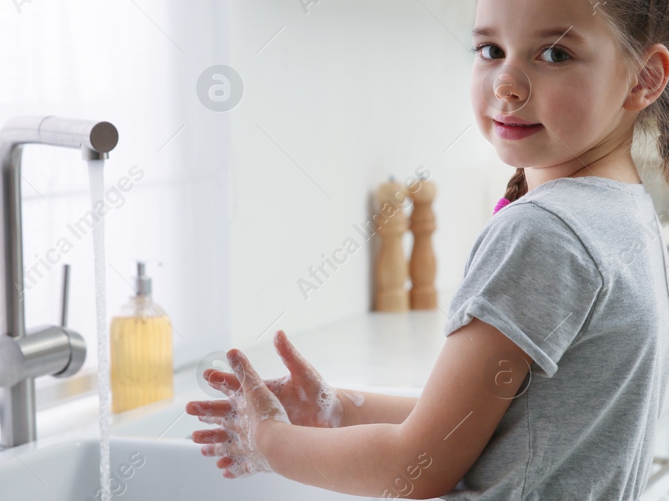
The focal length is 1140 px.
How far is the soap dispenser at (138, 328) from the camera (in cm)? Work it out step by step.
Endpoints: (138, 262), (141, 406)
Actual size ≈ 16.6 cm
Apparent size = √((141 - 138)² + (406 - 262)²) = 144 px
Distance from the camera = focal length · actual size / apparent size = 1140 · 16.6 / 144 = 131.4 cm
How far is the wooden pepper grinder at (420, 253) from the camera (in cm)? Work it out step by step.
Endpoints: (422, 180), (423, 309)
Actual size ≈ 23.1 cm
Apparent size = √((423 - 422)² + (309 - 180)²) = 129 px
Distance from the camera = focal length · actual size / apparent size = 1140 · 23.1 / 129 = 204.1 cm
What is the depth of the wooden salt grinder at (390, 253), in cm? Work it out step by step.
Endpoints: (392, 179), (391, 311)
Actual size ≈ 23.3 cm
Apparent size = √((392 - 391)² + (311 - 179)²) = 132 px
Distance from the camera = focal length · actual size / apparent size = 1140 · 23.3 / 132 = 201.2 cm
